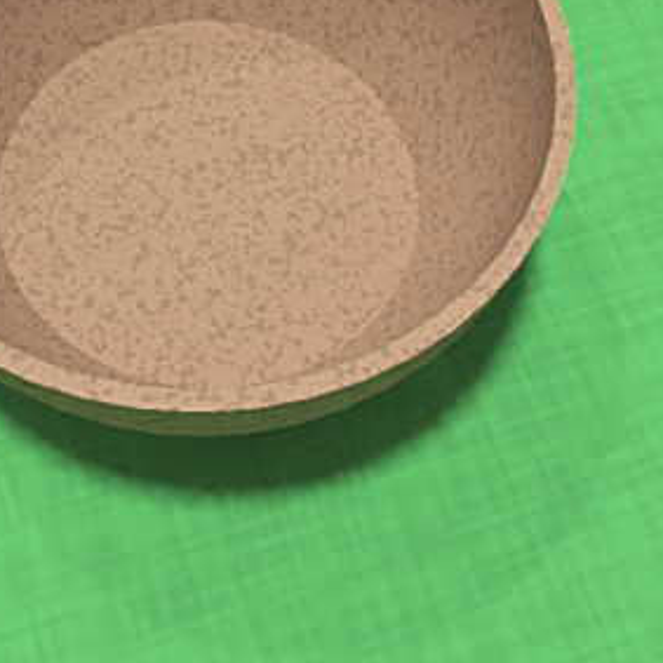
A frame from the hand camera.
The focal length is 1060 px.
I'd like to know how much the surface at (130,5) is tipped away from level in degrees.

52

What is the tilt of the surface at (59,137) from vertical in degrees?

90

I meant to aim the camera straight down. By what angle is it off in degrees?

24

